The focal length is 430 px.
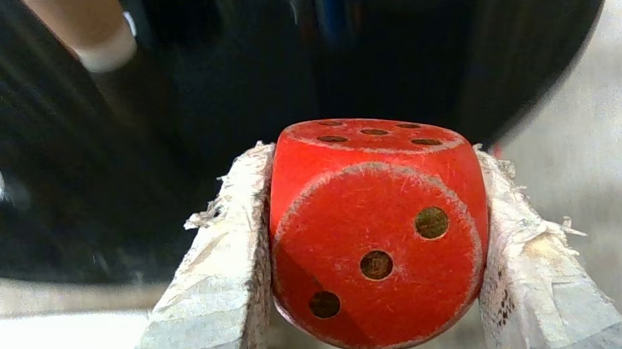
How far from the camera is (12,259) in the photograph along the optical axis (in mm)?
334

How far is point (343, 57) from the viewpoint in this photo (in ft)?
1.33

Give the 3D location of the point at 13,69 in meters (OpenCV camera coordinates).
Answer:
(-0.308, -0.108, 0.459)

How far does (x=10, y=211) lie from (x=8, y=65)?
0.633 feet

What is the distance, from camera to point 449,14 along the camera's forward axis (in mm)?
419

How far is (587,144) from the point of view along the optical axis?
0.80 metres

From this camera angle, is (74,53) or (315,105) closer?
(315,105)

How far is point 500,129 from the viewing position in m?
0.34

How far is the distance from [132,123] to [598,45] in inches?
39.42

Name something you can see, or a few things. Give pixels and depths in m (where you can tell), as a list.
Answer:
- red die (375, 236)
- cup (62, 0): 0.375 m

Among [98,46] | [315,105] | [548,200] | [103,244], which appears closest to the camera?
[103,244]

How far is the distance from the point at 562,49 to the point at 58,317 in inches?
33.95

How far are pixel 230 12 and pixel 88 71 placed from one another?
6.19 inches

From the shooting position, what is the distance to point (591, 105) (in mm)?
843

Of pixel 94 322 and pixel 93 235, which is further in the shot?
pixel 94 322

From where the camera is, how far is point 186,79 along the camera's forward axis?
41.9 cm

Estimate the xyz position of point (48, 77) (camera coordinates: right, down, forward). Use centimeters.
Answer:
(-26.5, -9.8, 44.6)

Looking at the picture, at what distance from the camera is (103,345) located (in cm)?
72.8
